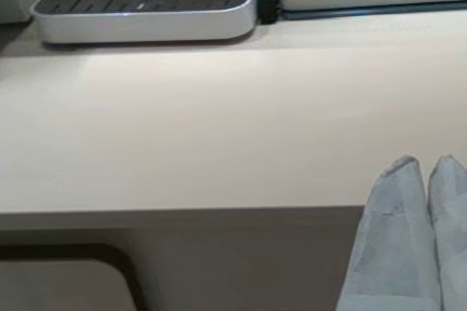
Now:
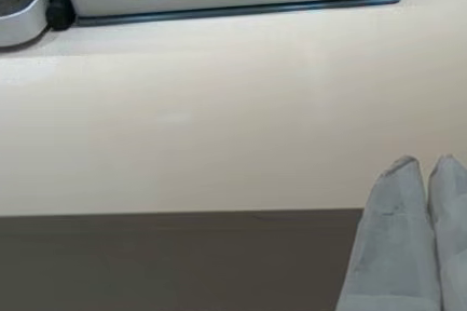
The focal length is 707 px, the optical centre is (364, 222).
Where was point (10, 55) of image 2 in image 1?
[223, 48]
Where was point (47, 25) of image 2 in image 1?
[258, 18]
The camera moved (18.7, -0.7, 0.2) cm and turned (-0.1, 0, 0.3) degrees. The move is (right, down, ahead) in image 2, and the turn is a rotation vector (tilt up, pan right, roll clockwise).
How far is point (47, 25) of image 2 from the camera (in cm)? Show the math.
In image 1: (258, 18)
Lens distortion: small
Corrected for the turn = (258, 18) rotated by (0.1, 0, -0.3) degrees = (257, 17)
Disparity in x = 257 - 47 = 210 px
Pixels from centre = 257 - 364 = -107 px
Depth = (focal length * move right - pixels from centre * move ahead) / disparity = (707 * 18.7 - (-107) * 0.2) / 210 = (13220.9 - (-21.4)) / 210 = 13242.3 / 210 = 63.1 cm
